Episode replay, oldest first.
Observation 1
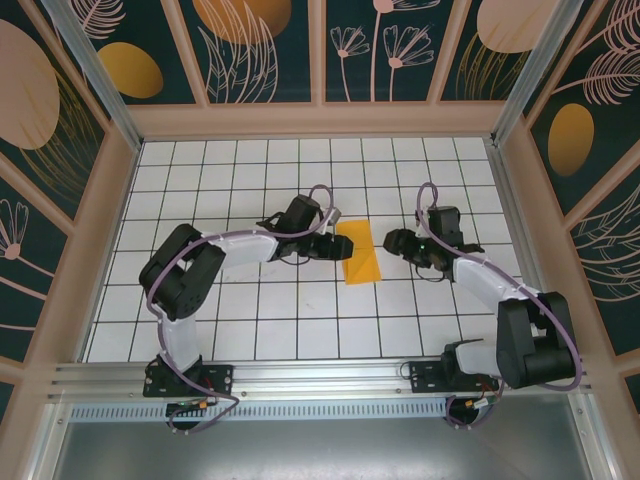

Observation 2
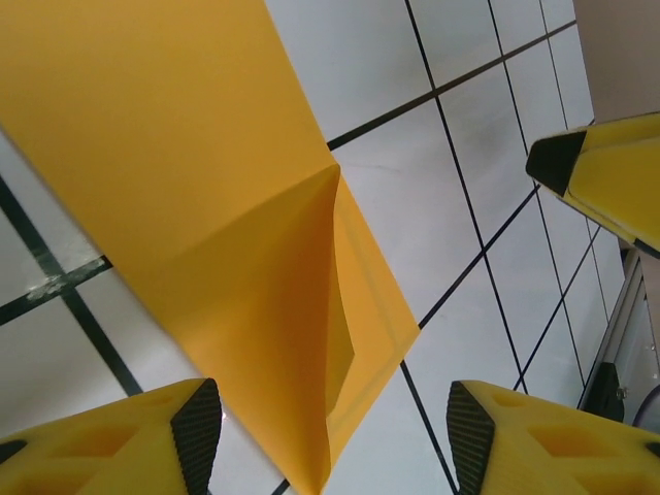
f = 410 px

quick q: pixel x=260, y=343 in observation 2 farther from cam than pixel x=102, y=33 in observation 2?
Yes
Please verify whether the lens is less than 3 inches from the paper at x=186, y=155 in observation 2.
No
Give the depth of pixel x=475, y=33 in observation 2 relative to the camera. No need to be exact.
10 inches
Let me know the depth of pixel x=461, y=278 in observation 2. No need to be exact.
9 inches
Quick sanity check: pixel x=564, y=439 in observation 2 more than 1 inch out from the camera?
Yes
